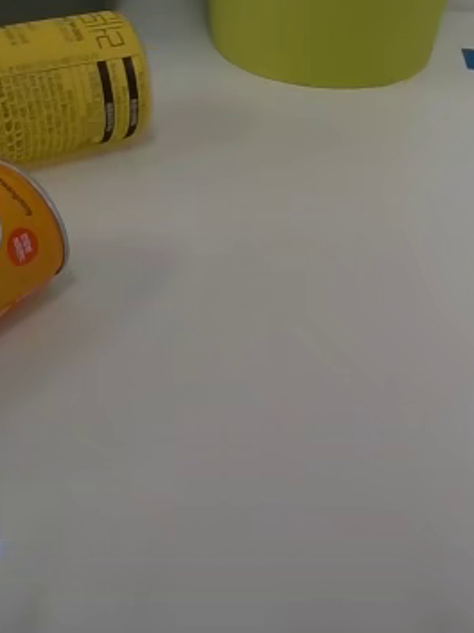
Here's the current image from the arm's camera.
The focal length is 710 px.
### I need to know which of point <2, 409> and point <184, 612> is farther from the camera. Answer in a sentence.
That would be point <2, 409>.

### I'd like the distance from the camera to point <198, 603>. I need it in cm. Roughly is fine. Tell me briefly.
Approximately 20 cm.

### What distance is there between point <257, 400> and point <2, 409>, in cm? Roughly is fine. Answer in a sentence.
My estimate is 9 cm.

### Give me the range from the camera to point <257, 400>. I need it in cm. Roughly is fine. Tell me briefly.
About 25 cm from the camera.

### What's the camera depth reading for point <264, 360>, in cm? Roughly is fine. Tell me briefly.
Estimated at 27 cm.

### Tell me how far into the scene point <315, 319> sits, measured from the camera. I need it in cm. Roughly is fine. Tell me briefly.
Close to 29 cm.

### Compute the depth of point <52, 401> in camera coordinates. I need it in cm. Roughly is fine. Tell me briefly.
25 cm.

